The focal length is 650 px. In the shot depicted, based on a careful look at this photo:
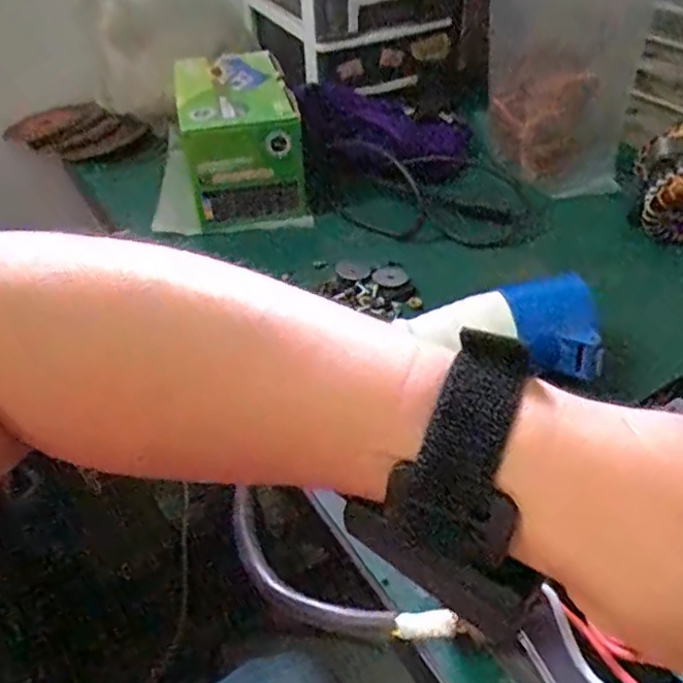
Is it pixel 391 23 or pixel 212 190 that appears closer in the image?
pixel 212 190

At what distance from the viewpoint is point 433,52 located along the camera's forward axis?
0.750 m

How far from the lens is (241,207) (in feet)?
1.945

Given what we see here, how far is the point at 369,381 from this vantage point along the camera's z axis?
0.191 m

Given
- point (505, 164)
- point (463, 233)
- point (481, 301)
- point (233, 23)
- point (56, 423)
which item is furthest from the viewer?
point (233, 23)

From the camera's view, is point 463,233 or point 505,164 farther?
point 505,164

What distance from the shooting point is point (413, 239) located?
55.5 centimetres

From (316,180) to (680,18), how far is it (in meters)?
0.368

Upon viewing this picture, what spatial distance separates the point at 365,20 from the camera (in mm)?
681

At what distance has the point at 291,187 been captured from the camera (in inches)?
23.32

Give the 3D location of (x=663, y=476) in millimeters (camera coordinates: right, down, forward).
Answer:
(83, 35, 168)

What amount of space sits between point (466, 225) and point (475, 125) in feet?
0.740

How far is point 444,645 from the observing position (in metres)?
0.315

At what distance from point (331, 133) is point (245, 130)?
95 millimetres

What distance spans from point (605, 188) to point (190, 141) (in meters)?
0.393

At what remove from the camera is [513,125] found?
2.130ft

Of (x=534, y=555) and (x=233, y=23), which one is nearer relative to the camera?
(x=534, y=555)

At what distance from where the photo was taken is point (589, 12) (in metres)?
0.653

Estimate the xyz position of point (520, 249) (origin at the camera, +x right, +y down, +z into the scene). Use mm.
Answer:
(157, -81, 569)

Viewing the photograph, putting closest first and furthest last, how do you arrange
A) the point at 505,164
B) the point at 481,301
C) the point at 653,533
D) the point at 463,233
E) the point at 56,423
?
the point at 653,533 < the point at 56,423 < the point at 481,301 < the point at 463,233 < the point at 505,164

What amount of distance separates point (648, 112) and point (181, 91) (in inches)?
18.34

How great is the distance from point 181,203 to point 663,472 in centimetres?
61.2

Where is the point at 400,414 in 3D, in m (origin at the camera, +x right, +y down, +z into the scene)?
(0.017, 0.021, 0.190)
